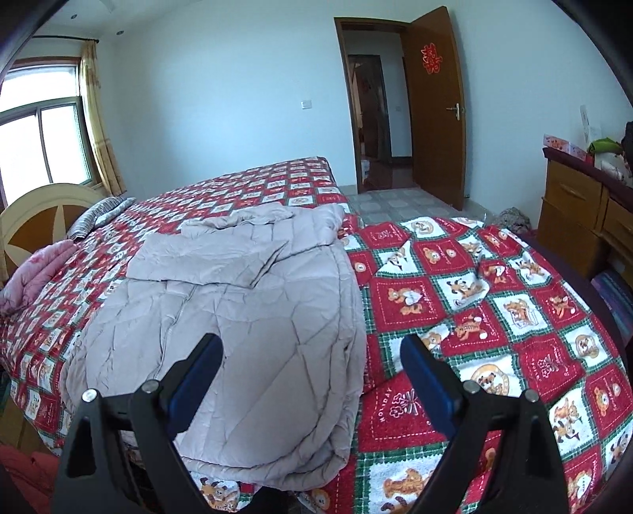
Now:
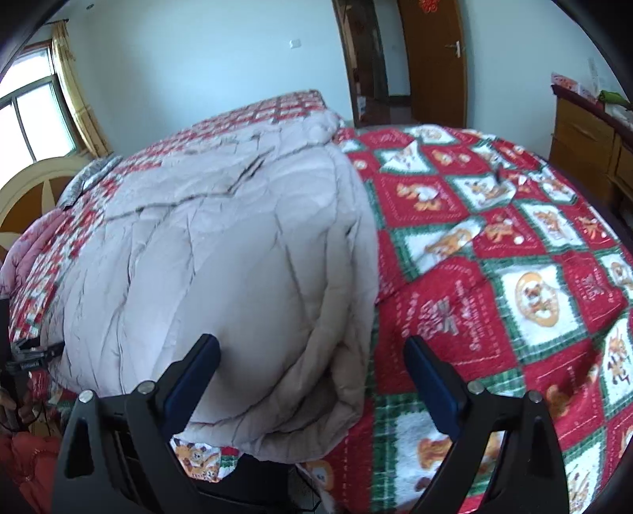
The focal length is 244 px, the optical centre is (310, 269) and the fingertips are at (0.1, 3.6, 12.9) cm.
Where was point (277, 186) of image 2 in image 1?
[292, 291]
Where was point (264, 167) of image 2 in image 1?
[279, 261]
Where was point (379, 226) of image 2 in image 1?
[370, 330]
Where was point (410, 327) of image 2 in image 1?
[384, 410]
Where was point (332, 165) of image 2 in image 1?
[337, 273]
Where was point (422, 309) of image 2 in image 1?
[394, 398]
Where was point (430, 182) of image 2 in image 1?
[417, 284]
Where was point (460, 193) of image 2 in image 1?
[441, 294]
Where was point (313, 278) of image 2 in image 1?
[322, 383]
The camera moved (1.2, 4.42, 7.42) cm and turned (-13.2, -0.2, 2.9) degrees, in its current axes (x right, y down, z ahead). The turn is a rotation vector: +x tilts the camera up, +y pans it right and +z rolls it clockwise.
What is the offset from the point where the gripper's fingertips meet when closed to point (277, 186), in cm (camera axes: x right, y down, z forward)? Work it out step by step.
Same point in image 1: (292, 291)
Lens distortion: too large to triangulate
Depth by eye ≈ 25.6 cm
Right of the camera ≈ -3.6 cm
Down from the camera ≈ -9.2 cm
Offset = (right, down, depth) − fingertips = (-3.6, -9.2, 25.6) − (0.1, 3.6, 12.9) = (-3.7, -12.8, 12.7) cm
If I closed now, would that point be between the fingertips? no
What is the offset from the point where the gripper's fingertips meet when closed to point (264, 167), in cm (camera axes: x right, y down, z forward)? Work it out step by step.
Same point in image 1: (279, 261)
Lens distortion: too large to triangulate
Depth by eye ≈ 31.0 cm
Right of the camera ≈ -6.3 cm
Down from the camera ≈ -14.1 cm
Offset = (right, down, depth) − fingertips = (-6.3, -14.1, 31.0) − (0.1, 3.6, 12.9) = (-6.4, -17.7, 18.1) cm
If I closed now, would that point be between the fingertips? no
